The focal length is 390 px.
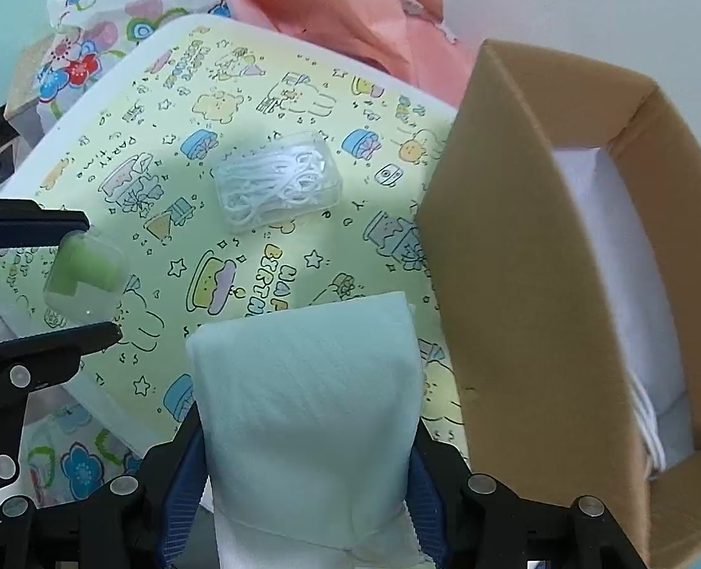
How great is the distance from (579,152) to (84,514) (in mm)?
294

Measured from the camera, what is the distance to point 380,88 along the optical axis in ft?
1.057

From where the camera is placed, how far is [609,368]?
104mm

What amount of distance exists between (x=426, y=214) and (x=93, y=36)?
479 mm

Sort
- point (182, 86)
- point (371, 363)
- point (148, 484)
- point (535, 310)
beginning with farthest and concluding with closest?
point (182, 86) > point (535, 310) > point (371, 363) > point (148, 484)

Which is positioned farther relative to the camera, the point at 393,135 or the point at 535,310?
the point at 393,135

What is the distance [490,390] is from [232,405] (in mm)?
149

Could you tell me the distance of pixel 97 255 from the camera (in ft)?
0.404

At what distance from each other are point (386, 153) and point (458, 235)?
12.0 centimetres

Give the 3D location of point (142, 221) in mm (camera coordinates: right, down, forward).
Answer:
(-154, -49, 259)

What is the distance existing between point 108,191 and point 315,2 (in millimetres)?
269

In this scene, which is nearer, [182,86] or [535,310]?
[535,310]

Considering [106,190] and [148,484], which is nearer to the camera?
[148,484]

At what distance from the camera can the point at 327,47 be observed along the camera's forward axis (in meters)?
0.347

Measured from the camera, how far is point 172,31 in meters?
0.326

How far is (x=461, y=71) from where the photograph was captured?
0.361 meters

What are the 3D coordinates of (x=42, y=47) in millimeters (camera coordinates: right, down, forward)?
(-409, -343, 333)

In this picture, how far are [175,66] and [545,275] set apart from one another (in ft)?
1.191

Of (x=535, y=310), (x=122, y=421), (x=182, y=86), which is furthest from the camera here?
(x=182, y=86)

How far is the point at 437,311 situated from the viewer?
26.3cm

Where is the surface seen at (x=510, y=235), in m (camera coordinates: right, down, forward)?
(0.070, -0.021, 0.159)

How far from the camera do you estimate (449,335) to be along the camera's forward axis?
24.8 cm

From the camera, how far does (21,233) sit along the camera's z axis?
11.0 cm
